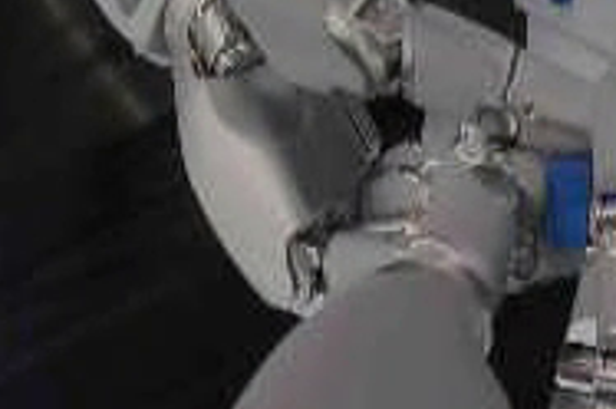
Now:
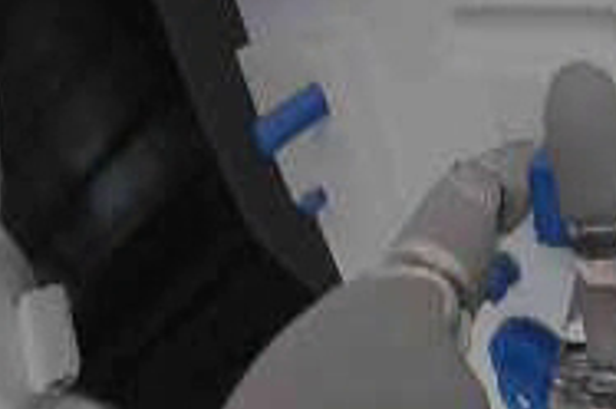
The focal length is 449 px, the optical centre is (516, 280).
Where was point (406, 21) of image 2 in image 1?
out of view
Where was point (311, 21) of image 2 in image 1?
out of view
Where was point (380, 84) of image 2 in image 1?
out of view
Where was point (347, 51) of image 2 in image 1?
out of view
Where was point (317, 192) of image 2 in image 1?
out of view
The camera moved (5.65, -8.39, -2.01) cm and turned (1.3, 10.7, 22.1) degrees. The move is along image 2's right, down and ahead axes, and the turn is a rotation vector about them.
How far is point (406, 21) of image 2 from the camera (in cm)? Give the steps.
Match in image 1: out of view, so can't triangulate
Depth by eye ≈ 15.8 cm
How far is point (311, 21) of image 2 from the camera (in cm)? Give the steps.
Match in image 1: out of view, so can't triangulate
Depth by eye ≈ 20.1 cm
